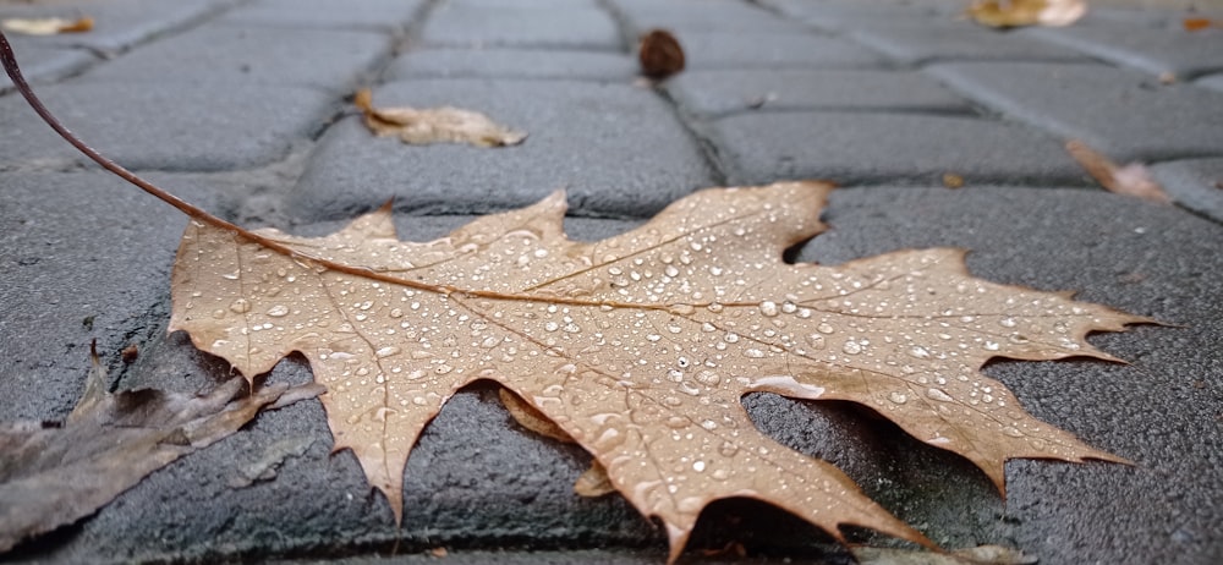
**distance camera the dark gray stone block at 555,153
I need it in centimeters. Reply in plain English.**
Somewhere near 26.5 cm.

**What's the overall length of the shriveled leaf fragment at 434,125? I need it in centimeters. Reply in plain English.**
Roughly 4.7 cm.

**depth of the shriveled leaf fragment at 434,125
I need it in centimeters. Reply in plain English.**
27.8 cm.

**Need the dark gray stone block at 555,153's length. I need it in centimeters. Reply in plain English.**
9.7 cm.

